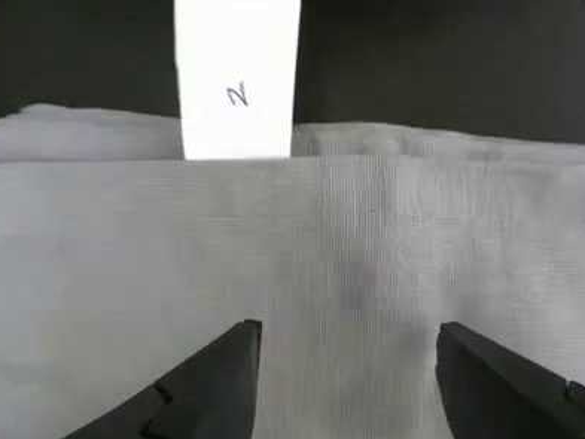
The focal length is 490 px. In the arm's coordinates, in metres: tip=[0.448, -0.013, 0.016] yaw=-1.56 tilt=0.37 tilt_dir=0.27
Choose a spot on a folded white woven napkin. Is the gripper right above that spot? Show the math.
Folded white woven napkin: at (346, 283)
Spot straight below the gripper: (362, 336)
Error right in the image ≈ -0.004 m
Error up in the image ≈ 0.014 m
Image right, in the arm's axes = (cos(yaw), sin(yaw)) = (cos(-1.56), sin(-1.56)) = (0.011, -1.000)
Image up, in the arm's axes = (-sin(yaw), cos(yaw)) = (1.000, 0.011)
Move = error right × image right + error up × image up = -0.004 × (0.011, -1.000) + 0.014 × (1.000, 0.011) = (0.014, 0.004) m
Goal = tip + move = (0.448, -0.013) + (0.014, 0.004) = (0.462, -0.009) m
Length of the move = √(0.014² + 0.004²) = 0.015 m
Lined up (within 0.02 m)? 0.015 < 0.02, so yes
